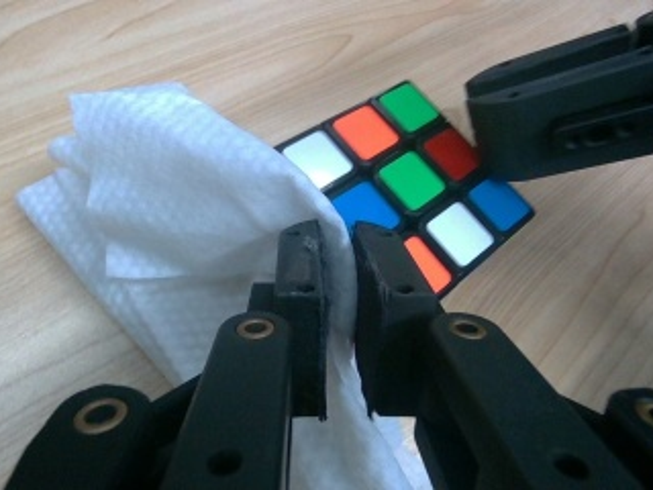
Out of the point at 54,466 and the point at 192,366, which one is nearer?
the point at 54,466

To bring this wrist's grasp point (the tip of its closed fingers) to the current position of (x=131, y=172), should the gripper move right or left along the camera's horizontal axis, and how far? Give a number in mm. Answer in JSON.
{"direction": "left", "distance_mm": 47}

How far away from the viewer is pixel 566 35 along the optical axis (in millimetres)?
275

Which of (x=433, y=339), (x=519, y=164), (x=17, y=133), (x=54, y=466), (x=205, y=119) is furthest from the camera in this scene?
(x=17, y=133)

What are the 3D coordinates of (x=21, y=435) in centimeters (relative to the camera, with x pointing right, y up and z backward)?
(-8.4, -5.3, -11.5)

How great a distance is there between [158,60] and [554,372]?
202 mm

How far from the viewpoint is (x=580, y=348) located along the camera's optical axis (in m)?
0.183

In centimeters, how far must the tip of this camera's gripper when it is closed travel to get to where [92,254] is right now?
7.2

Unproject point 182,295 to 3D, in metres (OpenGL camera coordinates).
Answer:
(-0.037, -0.013, -0.111)

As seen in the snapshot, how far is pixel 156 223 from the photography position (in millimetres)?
101

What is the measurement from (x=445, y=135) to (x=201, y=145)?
71 mm

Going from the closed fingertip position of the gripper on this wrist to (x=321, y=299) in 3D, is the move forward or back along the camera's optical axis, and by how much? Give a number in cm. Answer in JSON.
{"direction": "back", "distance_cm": 4.0}

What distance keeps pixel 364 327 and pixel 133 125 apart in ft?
0.214

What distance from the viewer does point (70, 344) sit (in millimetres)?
128

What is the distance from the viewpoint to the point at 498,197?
0.407 feet

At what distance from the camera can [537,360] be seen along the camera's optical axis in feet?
0.572

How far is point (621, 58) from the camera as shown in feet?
0.354

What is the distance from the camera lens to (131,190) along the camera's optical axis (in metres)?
0.101

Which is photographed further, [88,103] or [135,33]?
[135,33]

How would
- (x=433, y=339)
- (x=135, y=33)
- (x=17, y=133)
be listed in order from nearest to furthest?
(x=433, y=339) → (x=17, y=133) → (x=135, y=33)

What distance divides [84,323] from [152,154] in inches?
2.69

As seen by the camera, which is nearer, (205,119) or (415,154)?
(205,119)

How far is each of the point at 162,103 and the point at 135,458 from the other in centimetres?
7.2

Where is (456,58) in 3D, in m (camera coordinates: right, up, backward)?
(0.067, 0.098, -0.237)

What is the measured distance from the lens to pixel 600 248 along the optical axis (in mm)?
209

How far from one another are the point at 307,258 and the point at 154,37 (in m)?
0.157

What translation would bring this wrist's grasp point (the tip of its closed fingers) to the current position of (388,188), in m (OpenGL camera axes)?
(0.015, 0.021, -0.006)
